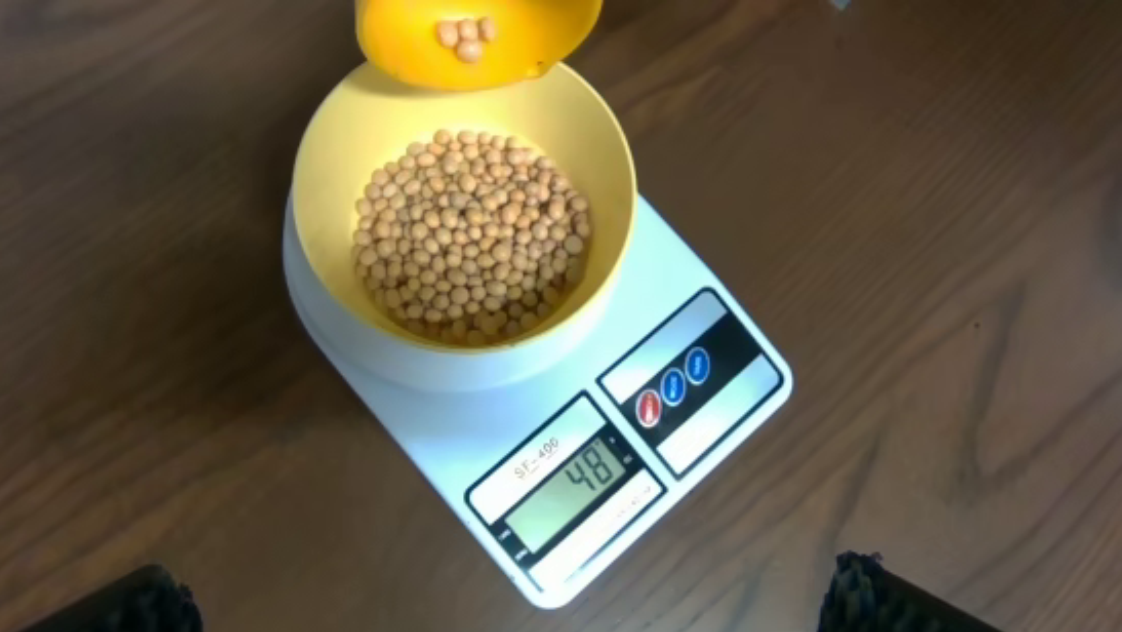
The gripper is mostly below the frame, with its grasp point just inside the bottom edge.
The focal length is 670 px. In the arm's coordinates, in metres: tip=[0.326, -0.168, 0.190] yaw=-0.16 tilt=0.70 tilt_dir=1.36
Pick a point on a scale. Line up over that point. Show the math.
Scale: pixel (538, 411)
Spot straight below the gripper: (488, 561)
Gap right in the picture ≈ 0.020 m
Gap up in the picture ≈ 0.060 m
Picture right, in the arm's axes = (cos(yaw), sin(yaw)) = (cos(-0.16), sin(-0.16)) = (0.987, -0.159)
Picture up, in the arm's axes = (-sin(yaw), cos(yaw)) = (0.159, 0.987)
Move = gap right * picture right + gap up * picture up = 0.020 * (0.987, -0.159) + 0.060 * (0.159, 0.987) = (0.029, 0.056) m
Goal = tip + move = (0.326, -0.168) + (0.029, 0.056) = (0.355, -0.112) m
Distance to move = sqrt(0.029^2 + 0.056^2) = 0.063 m
Already lined up (within 0.02 m)? 0.063 >= 0.02, so no
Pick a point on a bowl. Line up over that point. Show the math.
Bowl: pixel (464, 206)
Spot straight below the gripper: (488, 561)
Gap right in the picture ≈ -0.013 m
Gap up in the picture ≈ 0.138 m
Picture right, in the arm's axes = (cos(yaw), sin(yaw)) = (cos(-0.16), sin(-0.16)) = (0.987, -0.159)
Picture up, in the arm's axes = (-sin(yaw), cos(yaw)) = (0.159, 0.987)
Move = gap right * picture right + gap up * picture up = -0.013 * (0.987, -0.159) + 0.138 * (0.159, 0.987) = (0.009, 0.138) m
Goal = tip + move = (0.326, -0.168) + (0.009, 0.138) = (0.335, -0.030) m
Distance to move = sqrt(0.009^2 + 0.138^2) = 0.138 m
Already lined up (within 0.02 m)? 0.138 >= 0.02, so no
